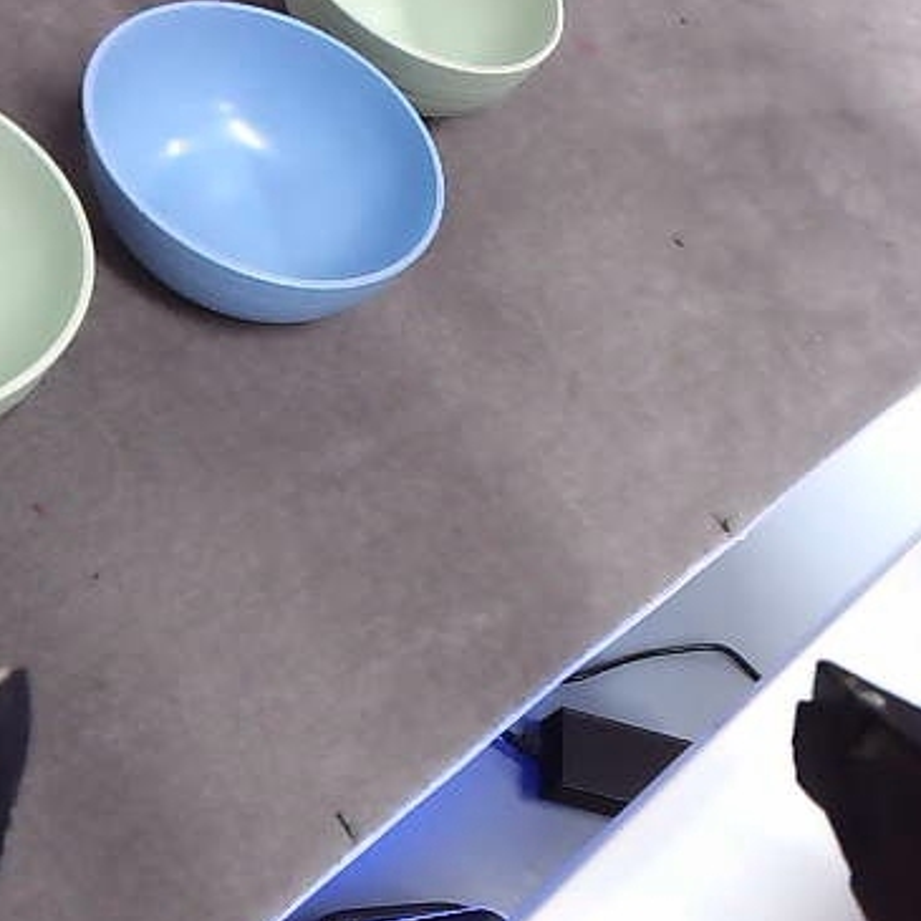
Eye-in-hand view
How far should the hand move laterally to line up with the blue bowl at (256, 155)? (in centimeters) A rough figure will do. left 7
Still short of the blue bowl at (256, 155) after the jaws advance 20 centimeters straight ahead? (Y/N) Y
